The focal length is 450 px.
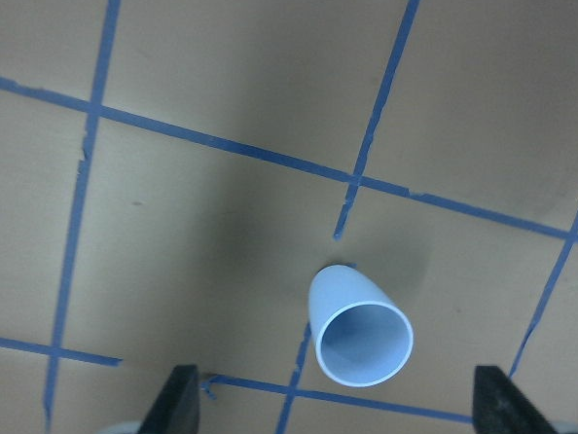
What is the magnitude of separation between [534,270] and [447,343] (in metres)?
0.123

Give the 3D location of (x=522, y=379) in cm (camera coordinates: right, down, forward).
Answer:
(26.9, 18.8, 51.5)

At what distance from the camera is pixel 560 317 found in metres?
0.499

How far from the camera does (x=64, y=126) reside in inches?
15.69

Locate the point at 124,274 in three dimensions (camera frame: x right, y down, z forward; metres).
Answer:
(-0.159, 0.056, 0.438)

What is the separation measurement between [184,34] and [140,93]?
6.4 cm

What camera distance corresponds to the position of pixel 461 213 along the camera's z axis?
45.6 cm

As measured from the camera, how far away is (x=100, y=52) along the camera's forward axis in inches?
15.19

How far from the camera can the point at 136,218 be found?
1.397 feet

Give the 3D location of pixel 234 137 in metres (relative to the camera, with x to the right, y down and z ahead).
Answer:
(-0.050, -0.073, 0.415)

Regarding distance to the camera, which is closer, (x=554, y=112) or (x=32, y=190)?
(x=32, y=190)

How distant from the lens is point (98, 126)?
40.1cm

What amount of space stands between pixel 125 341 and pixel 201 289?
0.309 feet

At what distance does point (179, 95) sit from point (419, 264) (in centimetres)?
28.7

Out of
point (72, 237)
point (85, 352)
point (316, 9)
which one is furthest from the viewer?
point (85, 352)

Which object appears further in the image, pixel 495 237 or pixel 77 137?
pixel 495 237

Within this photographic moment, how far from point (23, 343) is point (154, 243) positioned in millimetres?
165

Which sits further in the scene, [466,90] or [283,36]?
[466,90]

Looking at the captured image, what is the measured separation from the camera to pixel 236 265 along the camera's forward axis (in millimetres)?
447

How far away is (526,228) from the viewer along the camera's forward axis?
1.531 ft

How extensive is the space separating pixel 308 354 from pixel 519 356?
241 mm

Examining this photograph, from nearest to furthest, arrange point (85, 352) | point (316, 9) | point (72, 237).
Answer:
point (316, 9) < point (72, 237) < point (85, 352)

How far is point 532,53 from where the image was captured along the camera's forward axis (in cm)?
42.2
